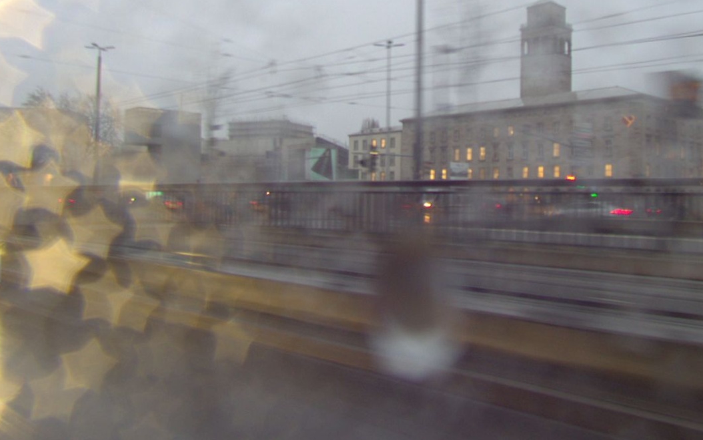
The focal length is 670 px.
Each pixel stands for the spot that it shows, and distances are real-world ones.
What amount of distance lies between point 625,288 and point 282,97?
72.2 feet

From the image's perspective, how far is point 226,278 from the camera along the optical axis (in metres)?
17.9

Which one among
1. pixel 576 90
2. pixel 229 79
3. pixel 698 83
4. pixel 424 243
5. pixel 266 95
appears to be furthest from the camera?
pixel 576 90

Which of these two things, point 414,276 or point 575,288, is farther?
point 414,276

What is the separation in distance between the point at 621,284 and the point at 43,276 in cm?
905

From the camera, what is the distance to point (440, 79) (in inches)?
628

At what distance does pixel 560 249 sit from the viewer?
43.2ft

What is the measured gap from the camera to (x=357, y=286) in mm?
14298

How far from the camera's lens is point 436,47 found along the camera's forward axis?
15964 mm

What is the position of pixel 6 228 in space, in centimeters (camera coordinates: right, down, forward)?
(-667, 14, 1336)

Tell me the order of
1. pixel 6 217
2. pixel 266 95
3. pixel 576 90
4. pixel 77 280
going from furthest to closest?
pixel 576 90
pixel 266 95
pixel 6 217
pixel 77 280

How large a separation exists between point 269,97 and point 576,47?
24686 millimetres

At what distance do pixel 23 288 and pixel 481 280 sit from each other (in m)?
7.45

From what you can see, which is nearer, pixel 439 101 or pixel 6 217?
pixel 6 217

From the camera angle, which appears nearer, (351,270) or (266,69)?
(351,270)

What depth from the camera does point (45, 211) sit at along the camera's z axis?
472 inches

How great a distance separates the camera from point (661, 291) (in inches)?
383

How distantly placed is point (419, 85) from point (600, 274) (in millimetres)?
25927

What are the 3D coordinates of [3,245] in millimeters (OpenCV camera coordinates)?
(-6538, 449, 13038)

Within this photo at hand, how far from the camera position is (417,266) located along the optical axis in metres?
13.1

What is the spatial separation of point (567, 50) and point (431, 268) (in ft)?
120

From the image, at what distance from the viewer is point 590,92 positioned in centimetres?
4491

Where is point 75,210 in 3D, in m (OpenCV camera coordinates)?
(-4.48, -0.17, 11.16)
